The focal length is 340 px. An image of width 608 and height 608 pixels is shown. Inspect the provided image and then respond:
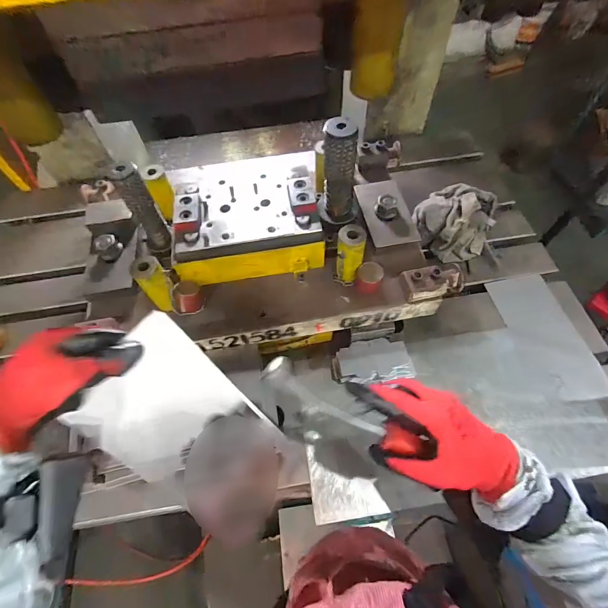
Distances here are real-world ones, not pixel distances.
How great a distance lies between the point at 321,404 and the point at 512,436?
317mm

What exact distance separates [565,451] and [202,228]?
0.670m

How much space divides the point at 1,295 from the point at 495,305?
1.070m

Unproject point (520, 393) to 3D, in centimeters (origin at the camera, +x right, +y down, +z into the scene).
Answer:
(37.9, 15.6, 60.0)

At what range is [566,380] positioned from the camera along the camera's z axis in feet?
1.999

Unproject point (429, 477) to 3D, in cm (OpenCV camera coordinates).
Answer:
(11.4, 15.8, 31.1)

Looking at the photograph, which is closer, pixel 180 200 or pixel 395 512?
pixel 180 200

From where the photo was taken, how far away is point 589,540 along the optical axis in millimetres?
287

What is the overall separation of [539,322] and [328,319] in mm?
425

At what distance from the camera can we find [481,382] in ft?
2.011

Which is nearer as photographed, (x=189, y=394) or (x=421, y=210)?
(x=189, y=394)

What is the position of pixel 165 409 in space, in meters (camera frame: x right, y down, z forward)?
(-0.139, 0.106, 0.345)

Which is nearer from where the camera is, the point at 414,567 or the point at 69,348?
the point at 69,348

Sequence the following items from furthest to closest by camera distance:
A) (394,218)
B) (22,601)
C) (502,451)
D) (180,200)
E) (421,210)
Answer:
1. (421,210)
2. (394,218)
3. (180,200)
4. (502,451)
5. (22,601)

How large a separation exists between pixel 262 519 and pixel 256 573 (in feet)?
0.514

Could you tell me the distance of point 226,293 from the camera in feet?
1.805

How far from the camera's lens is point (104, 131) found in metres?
0.855

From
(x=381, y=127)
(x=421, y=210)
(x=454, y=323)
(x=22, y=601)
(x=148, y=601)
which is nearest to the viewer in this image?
(x=22, y=601)

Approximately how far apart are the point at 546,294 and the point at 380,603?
609mm

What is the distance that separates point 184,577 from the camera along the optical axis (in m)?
1.280

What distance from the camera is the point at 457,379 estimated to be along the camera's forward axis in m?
0.620

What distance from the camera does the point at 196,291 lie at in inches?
21.27

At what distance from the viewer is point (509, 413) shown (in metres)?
0.584
